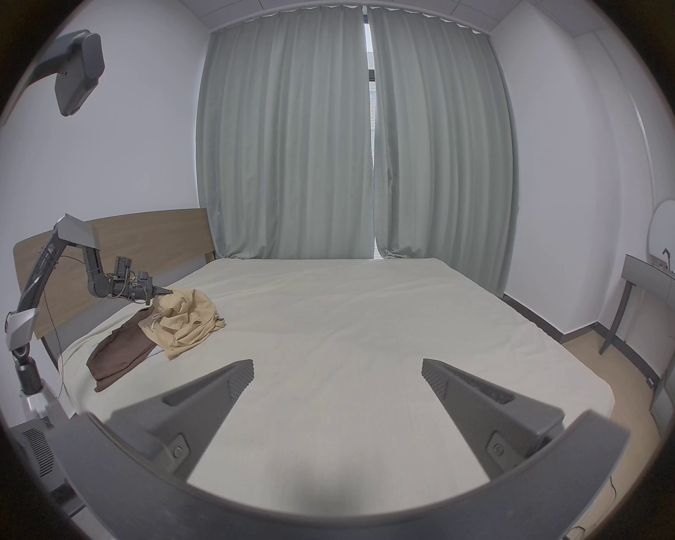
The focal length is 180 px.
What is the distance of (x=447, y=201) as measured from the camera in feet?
4.19

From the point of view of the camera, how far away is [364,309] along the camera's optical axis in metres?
0.70

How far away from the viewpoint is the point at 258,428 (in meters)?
0.27

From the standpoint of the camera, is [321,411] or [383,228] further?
[383,228]

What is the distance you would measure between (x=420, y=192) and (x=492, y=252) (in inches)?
34.70

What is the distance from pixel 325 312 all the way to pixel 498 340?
0.62 metres

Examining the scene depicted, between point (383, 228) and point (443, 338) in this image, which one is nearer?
point (443, 338)

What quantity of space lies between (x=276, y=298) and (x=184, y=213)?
1.12m

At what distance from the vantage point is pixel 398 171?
1.22 metres

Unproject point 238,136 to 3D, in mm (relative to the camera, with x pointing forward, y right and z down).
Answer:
(1187, -817, -1111)

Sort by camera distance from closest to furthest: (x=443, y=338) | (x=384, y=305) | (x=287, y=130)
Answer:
(x=443, y=338)
(x=384, y=305)
(x=287, y=130)

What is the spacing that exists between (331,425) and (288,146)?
5.204 feet

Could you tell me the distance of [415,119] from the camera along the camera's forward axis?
41.94 inches

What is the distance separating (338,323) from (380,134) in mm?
1359

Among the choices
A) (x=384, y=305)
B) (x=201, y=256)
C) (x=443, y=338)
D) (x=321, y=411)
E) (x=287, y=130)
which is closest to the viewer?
(x=321, y=411)

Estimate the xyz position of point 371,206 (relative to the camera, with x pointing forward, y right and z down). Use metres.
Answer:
(1.348, 0.269, -0.495)

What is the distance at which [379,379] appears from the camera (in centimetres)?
38.2

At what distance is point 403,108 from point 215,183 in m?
1.65

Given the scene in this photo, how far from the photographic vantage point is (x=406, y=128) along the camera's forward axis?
1094 millimetres

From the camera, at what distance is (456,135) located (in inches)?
42.82

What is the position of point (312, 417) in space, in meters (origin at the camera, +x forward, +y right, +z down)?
(0.297, -0.048, 0.290)

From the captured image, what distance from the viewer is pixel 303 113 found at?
3.719 ft

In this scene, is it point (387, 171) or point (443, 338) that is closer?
point (443, 338)
